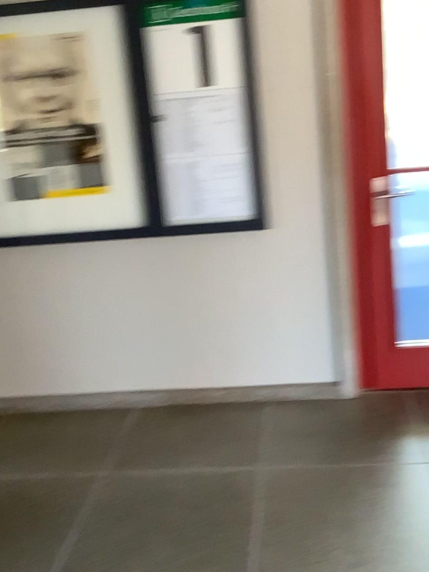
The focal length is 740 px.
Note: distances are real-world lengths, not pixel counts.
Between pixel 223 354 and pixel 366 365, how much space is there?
28.0 inches

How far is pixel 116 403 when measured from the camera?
3.87 metres

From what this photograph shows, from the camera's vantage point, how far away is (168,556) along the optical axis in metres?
2.60

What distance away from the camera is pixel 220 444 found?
3.34 m

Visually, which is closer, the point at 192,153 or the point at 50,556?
the point at 50,556

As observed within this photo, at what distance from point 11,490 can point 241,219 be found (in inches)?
61.6

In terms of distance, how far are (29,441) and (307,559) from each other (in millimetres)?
1571

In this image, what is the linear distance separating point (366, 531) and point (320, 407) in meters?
1.03

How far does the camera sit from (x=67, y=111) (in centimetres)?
352

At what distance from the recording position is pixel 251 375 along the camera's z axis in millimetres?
3771

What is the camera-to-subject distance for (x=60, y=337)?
3855mm

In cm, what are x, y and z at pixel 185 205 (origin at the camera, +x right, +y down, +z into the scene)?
(-14, -39, 358)

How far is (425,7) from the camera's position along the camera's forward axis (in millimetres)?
3226

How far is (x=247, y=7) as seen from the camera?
3.27 metres

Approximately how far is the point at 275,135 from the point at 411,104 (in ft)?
2.09

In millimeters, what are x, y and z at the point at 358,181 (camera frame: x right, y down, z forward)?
(679, -492, 3442)

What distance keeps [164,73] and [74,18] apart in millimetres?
490

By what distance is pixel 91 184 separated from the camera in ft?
11.8

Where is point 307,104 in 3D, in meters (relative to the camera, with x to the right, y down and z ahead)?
(0.43, -0.84, 3.37)

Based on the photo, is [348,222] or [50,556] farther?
[348,222]
